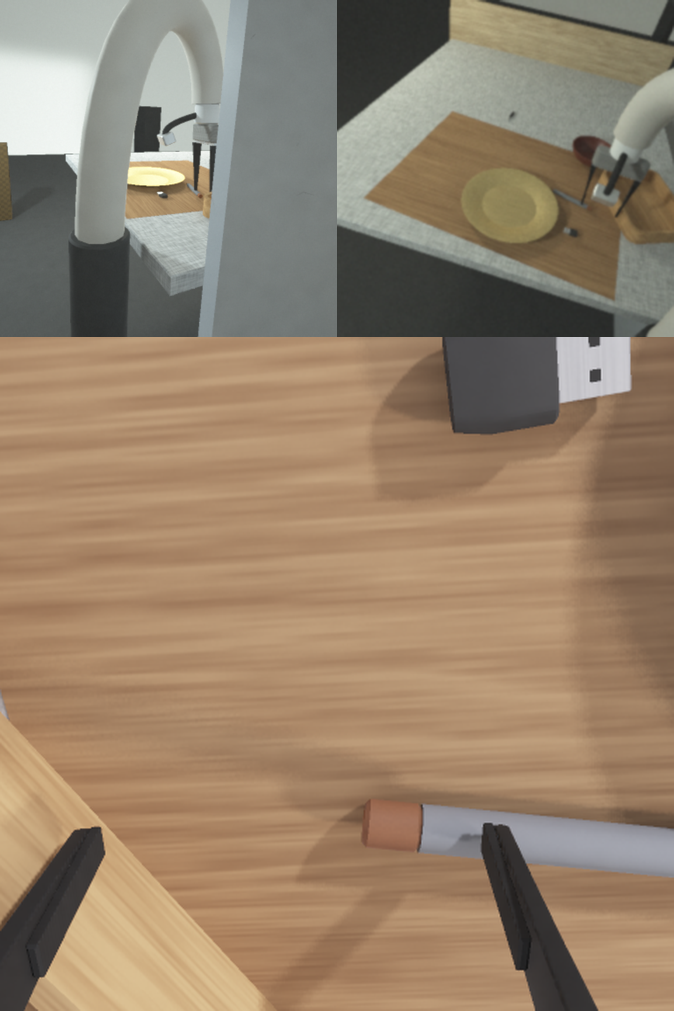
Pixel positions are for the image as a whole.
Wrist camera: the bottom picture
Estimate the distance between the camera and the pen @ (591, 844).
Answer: 0.147m
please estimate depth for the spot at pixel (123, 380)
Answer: 0.124m
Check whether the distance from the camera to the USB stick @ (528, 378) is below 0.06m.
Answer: no
